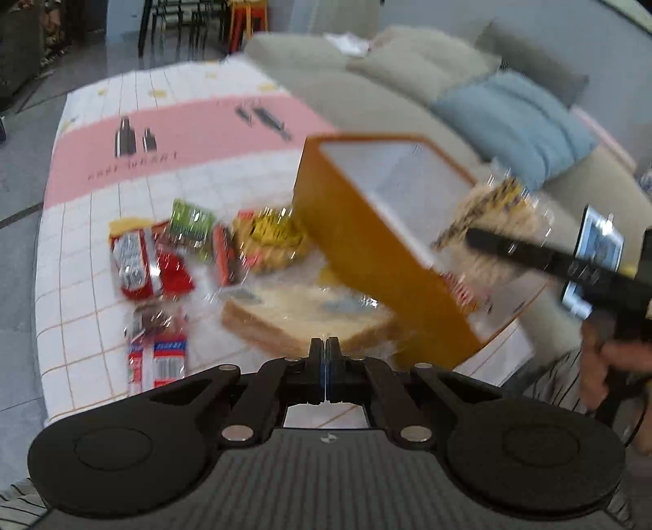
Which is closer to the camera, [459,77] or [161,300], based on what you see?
[161,300]

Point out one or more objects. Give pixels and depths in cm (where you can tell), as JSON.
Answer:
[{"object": "red-and-white pack", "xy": [157, 358], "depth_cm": 23.7}, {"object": "green pack", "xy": [189, 225], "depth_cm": 31.0}, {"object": "bread slice", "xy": [302, 316]}, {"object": "red pack", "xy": [139, 264], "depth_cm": 26.8}, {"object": "checked tablecloth", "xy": [81, 286], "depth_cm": 25.7}, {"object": "orange box", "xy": [367, 248], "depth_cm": 29.1}]

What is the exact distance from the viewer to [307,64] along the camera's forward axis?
940 mm

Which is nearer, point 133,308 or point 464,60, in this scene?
point 133,308

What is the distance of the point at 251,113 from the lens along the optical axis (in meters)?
0.57

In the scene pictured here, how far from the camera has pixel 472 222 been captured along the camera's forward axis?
20.5 centimetres

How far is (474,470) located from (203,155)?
517mm

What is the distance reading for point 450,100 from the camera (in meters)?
0.77

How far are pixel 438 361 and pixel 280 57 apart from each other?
43.54 inches

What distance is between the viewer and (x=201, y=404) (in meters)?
0.07

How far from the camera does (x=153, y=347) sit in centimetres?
24.0

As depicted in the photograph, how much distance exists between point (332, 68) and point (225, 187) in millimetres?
906

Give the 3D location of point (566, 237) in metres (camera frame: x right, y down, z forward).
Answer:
(0.598, -0.092, 0.589)

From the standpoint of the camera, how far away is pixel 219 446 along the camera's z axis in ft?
0.18

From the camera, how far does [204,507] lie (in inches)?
1.45

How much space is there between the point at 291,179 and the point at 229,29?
279.4cm

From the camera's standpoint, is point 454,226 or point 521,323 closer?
point 454,226

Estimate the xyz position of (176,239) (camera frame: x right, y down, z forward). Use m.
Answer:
(-0.163, -0.037, 0.298)
